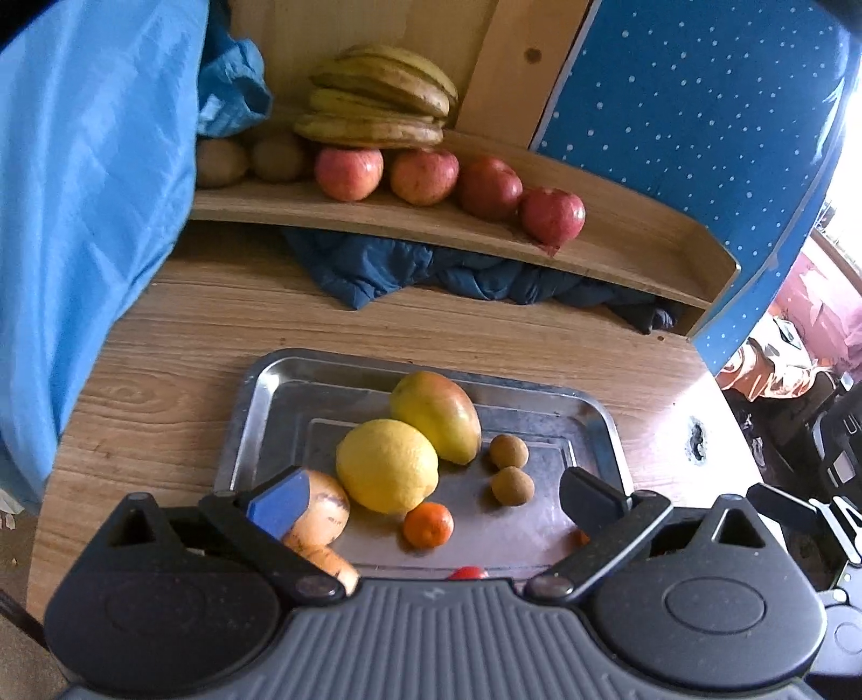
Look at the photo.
Input: Suppose the steel tray at column 300, row 399 and a cup placed at the exact middle of the image trade positions. Which way does the steel tray at column 300, row 399 travel, left or right?
Output: right
Input: If a slot were just wide enough for the lemon at column 384, row 460 to pass through, could the small brown fruit at column 513, row 487 pass through it too?
Output: yes
Input: If your backpack had only a little room left, which would be easier to squeeze in: the small brown fruit at column 513, row 487 or the lemon at column 384, row 460?
Output: the small brown fruit
Input: Which half of the photo should I crop off to remove the part of the steel tray at column 300, row 399, right or left?
Output: left
